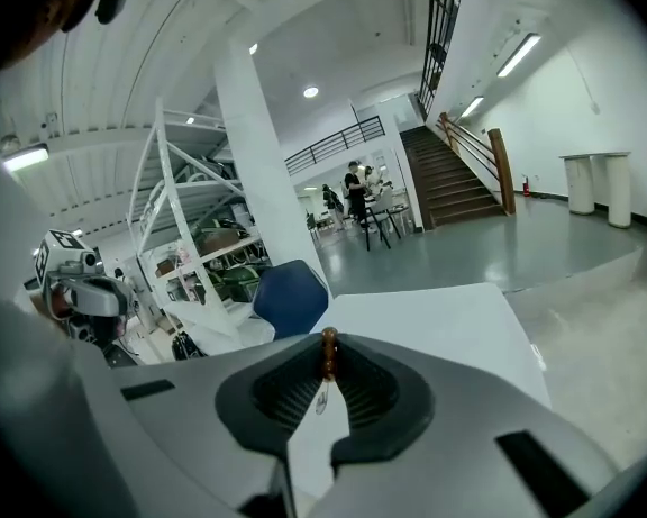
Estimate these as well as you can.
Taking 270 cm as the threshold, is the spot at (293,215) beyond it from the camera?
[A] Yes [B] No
B
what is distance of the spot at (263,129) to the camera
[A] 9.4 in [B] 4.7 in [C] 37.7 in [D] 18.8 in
C
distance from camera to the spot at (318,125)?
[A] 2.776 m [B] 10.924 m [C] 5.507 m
C
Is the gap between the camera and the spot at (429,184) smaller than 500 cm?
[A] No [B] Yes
B
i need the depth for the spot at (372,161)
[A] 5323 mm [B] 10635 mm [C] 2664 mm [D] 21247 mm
A
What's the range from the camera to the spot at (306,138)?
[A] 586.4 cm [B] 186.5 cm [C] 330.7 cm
A
